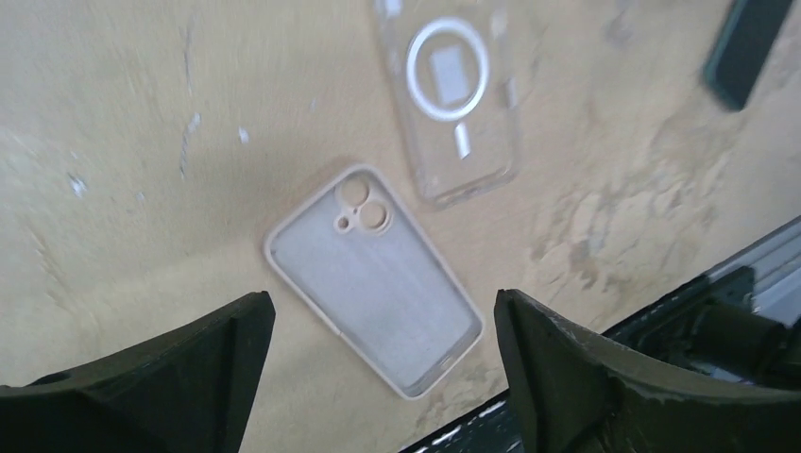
1. Compute the lateral displacement of the dark phone from the center of the fingertips. I need it in m. Roughly is fine. Tell me briefly.
0.31 metres to the right, approximately.
2. Operator question: is the white case near <371, 277> on the right of the gripper? (Y/N)
N
3. I want to know how far the white case near <371, 277> is from the camera. I need it in m. Roughly is fine. Tell me briefly.
Maybe 0.24 metres.
4. Question for the scene: gripper goes 0.6 metres ahead in its facing direction — is the dark phone still beyond it? (Y/N)
N
